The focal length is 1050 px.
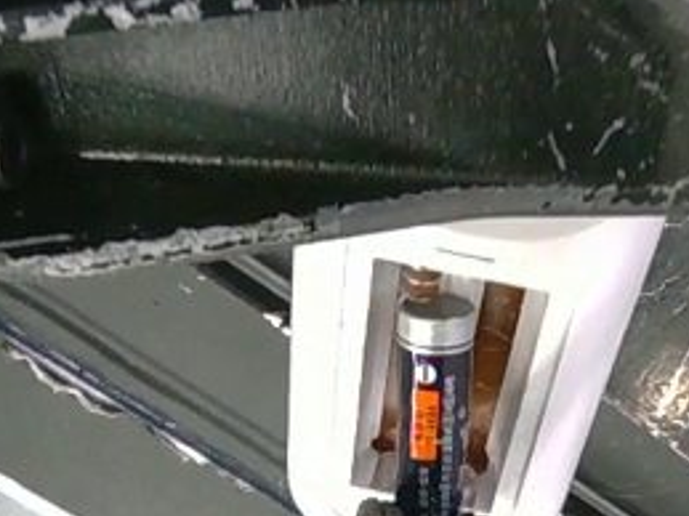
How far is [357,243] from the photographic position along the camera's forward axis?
0.124 metres

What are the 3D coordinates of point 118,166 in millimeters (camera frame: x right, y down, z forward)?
(-22, -9, 106)

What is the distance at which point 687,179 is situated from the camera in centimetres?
9.8

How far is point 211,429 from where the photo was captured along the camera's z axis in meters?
0.352

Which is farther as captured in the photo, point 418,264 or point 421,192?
point 418,264

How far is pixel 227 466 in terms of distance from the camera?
0.356 meters

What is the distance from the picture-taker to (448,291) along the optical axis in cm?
13.1

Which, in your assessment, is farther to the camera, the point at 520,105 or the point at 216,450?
the point at 216,450

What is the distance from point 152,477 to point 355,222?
0.283 metres

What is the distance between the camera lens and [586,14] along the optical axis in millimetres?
90

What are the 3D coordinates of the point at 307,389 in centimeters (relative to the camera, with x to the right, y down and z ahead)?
(-0.5, 1.8, 14.3)

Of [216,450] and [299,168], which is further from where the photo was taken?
[216,450]

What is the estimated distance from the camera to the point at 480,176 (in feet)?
0.333

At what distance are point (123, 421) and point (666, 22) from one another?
0.294 metres

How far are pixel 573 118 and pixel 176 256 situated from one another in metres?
0.039

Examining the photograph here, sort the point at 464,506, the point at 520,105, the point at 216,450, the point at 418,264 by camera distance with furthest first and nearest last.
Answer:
the point at 216,450 > the point at 464,506 > the point at 418,264 > the point at 520,105

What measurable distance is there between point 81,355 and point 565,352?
0.250m

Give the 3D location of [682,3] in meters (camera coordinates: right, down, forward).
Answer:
(0.028, -0.021, 0.089)

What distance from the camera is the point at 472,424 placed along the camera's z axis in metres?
0.144

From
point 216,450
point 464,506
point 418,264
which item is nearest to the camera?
point 418,264

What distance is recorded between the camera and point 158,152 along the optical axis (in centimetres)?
10.6

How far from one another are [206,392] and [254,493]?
4.2cm

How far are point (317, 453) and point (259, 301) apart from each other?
179 millimetres
